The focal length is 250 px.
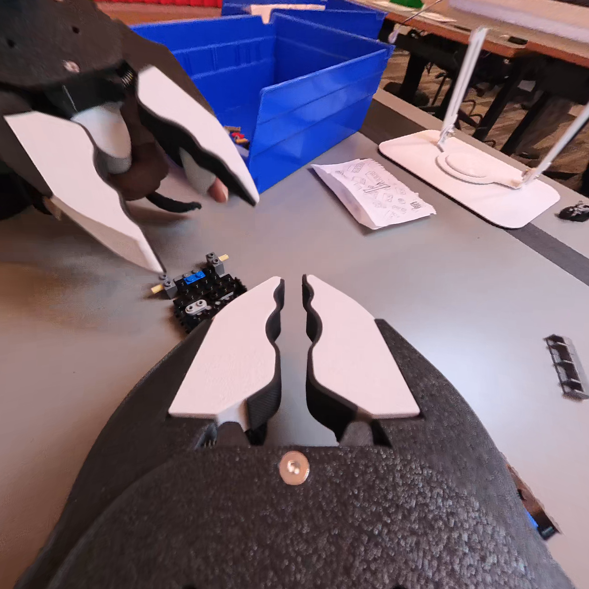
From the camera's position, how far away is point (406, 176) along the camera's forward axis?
0.343 meters

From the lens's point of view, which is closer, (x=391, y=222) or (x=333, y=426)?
(x=333, y=426)

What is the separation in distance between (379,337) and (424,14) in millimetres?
2216

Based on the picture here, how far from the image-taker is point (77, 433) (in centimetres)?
14.0

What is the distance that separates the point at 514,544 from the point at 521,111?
166.60 inches

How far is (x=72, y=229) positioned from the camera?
228mm

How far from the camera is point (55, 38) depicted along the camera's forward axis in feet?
0.403

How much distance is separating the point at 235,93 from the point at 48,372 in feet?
1.471

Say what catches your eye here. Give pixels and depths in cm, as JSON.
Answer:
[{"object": "blue bin", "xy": [302, 95], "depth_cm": 23.9}]

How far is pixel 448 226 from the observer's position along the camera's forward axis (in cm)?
28.5

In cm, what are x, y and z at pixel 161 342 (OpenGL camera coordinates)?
(-9.4, -3.4, -17.5)

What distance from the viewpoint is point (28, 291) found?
0.188m

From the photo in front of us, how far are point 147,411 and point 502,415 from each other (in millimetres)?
214

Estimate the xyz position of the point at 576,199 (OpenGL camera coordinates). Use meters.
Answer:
(0.399, 0.135, -0.350)

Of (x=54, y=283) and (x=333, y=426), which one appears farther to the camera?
(x=54, y=283)

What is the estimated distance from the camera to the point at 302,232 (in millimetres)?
256

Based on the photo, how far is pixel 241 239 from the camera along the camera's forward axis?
24.2 cm

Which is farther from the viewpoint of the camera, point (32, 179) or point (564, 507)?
point (564, 507)
